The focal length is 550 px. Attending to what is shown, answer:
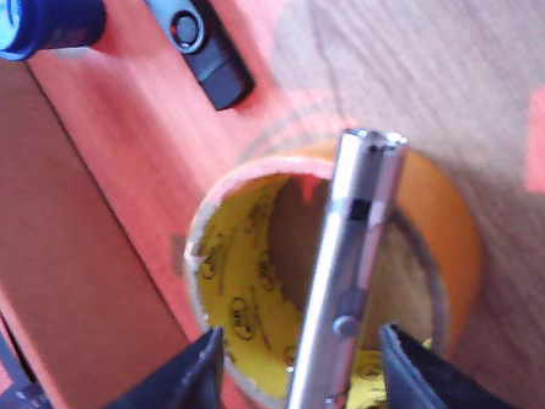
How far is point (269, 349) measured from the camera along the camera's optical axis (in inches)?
7.64

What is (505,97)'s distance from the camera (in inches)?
6.65

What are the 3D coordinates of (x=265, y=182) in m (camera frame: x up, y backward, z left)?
(0.007, -0.180, 0.002)

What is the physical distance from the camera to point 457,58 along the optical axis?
6.82 inches

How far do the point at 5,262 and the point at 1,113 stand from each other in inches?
2.77

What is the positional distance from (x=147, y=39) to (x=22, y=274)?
0.10 m

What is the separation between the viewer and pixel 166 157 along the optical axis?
23.8 cm

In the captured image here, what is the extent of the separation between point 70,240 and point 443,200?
0.15m

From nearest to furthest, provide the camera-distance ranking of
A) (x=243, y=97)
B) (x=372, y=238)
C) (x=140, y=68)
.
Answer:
1. (x=372, y=238)
2. (x=243, y=97)
3. (x=140, y=68)

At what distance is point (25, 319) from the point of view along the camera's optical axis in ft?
0.66

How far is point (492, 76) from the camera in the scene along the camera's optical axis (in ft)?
0.56

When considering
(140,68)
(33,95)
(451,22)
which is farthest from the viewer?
(33,95)

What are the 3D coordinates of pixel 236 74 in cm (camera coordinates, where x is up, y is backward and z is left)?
(4.7, -20.3, 1.3)

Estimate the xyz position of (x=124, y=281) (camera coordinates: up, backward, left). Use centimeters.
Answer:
(-3.4, -24.4, 6.5)

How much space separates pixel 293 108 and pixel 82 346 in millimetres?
120

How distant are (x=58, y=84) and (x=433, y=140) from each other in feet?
0.56

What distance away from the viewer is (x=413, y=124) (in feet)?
0.60

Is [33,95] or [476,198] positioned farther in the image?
[33,95]

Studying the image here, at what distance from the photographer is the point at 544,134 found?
0.17m

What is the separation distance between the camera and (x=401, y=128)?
0.610 feet

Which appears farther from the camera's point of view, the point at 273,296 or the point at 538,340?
the point at 273,296

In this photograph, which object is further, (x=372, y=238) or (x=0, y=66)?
(x=0, y=66)

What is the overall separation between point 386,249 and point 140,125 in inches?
4.62
